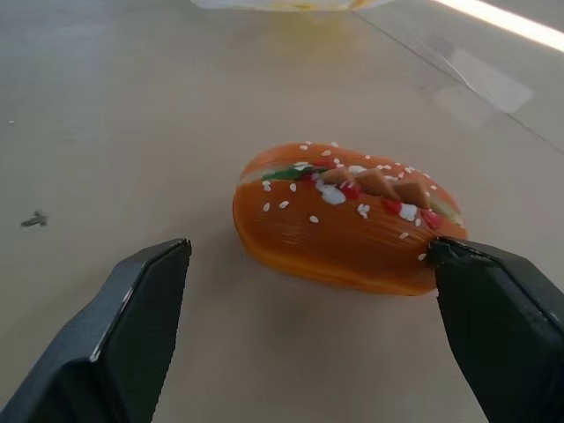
**Is the spot at column 332, row 158 less than 0.21 metres out from the lens? Yes or no?**
yes

**quick check: the spot at column 498, row 98 or the spot at column 345, row 233 closer to cam?**
the spot at column 345, row 233

**Estimate how far from the lens the spot at column 366, row 237 is. Give it in m.**
approximately 0.102 metres

**Which object lies further away from the lens, the spot at column 465, row 98 or the spot at column 315, row 285?**
the spot at column 465, row 98

**How far into the scene is the spot at column 267, row 232, counting from the camera? Give it in m.**
approximately 0.108 metres

